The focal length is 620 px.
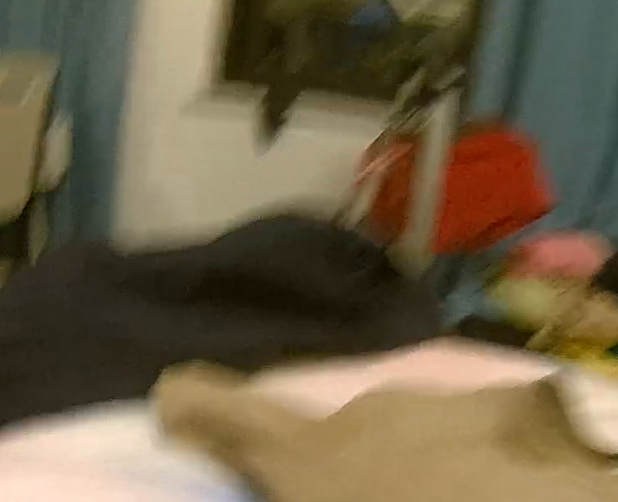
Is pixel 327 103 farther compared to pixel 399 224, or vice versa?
pixel 327 103

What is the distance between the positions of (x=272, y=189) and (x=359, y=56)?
46.7 centimetres

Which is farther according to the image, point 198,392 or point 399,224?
point 399,224

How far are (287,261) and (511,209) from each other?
2.577 feet

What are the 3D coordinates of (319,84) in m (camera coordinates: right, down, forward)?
(0.026, -0.477, 1.742)

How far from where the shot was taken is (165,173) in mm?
1877

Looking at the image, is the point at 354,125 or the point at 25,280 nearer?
the point at 25,280

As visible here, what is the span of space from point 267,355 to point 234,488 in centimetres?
14.2

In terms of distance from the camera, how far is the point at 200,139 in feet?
6.018

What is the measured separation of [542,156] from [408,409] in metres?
1.159

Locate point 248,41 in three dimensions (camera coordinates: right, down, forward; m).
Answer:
(-0.187, -0.655, 1.860)

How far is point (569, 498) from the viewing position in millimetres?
376

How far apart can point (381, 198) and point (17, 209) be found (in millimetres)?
868

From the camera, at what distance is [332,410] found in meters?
0.463

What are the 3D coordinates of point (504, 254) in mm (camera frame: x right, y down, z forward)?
(440, -2, 1374)

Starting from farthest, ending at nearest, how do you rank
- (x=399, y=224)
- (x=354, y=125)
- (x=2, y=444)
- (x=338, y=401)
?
(x=354, y=125), (x=399, y=224), (x=338, y=401), (x=2, y=444)

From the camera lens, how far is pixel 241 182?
182.1 centimetres

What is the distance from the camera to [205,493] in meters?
0.368

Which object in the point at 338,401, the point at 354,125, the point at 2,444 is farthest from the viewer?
the point at 354,125

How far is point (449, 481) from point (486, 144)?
91.0 cm

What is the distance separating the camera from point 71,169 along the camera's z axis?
1922mm

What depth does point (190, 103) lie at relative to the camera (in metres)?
1.843

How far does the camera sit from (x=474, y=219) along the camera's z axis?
1195 mm
